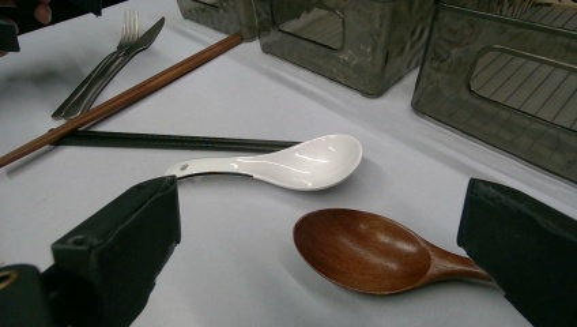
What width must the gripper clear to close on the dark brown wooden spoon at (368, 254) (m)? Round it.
0.03
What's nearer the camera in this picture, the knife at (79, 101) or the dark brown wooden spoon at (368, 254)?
dark brown wooden spoon
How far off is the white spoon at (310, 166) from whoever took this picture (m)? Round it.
0.18
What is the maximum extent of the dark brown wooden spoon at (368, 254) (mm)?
73
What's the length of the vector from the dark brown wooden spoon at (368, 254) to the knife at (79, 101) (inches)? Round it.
12
